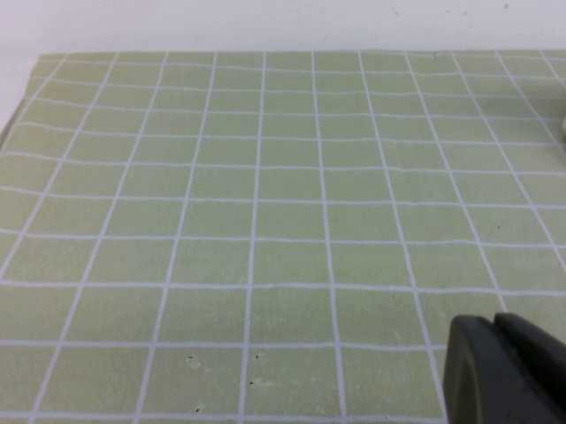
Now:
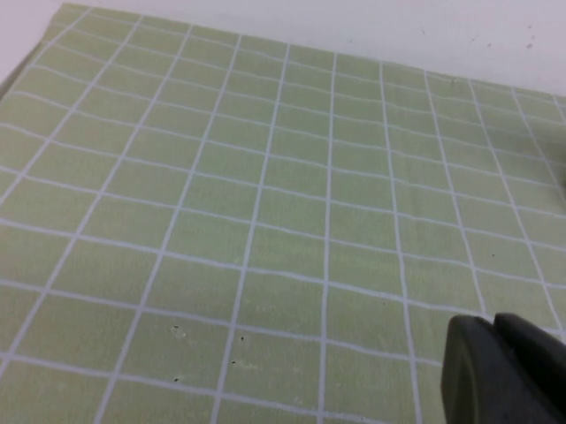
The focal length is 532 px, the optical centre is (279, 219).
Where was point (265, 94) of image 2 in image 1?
[248, 107]
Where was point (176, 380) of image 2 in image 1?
[197, 410]
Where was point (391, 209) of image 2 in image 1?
[388, 199]
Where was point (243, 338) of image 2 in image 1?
[258, 357]
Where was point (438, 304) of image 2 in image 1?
[448, 287]
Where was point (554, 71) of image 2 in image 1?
[536, 26]
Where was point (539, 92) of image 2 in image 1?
[524, 50]
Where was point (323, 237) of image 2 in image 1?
[323, 240]
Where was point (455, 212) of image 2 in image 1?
[453, 190]
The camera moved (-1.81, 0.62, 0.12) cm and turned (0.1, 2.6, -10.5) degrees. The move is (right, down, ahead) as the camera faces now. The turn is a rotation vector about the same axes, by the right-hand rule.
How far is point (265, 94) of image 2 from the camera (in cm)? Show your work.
Same point in image 1: (248, 107)
Lens distortion: small
Corrected for the turn = (248, 107) rotated by (-0.1, -2.6, 10.5) degrees = (245, 102)
Shift in x = 245 - 265 = -20 px
Pixels from centre = 245 - 279 = -34 px
Depth = (focal length * move right - pixels from centre * move ahead) / shift = (532 * (-1.81) - (-34) * 0.12) / (-20) = (-962.92 - (-4.08)) / (-20) = -958.84 / (-20) = 47.9 cm
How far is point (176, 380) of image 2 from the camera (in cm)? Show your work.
Same point in image 1: (197, 410)
Lens distortion: small
Corrected for the turn = (197, 410) rotated by (-0.1, -2.6, 10.5) degrees = (138, 392)
Shift in x = 138 - 176 = -38 px
Pixels from centre = 138 - 279 = -141 px
Depth = (focal length * move right - pixels from centre * move ahead) / shift = (532 * (-1.81) - (-141) * 0.12) / (-38) = (-962.92 - (-16.92)) / (-38) = -946 / (-38) = 24.9 cm
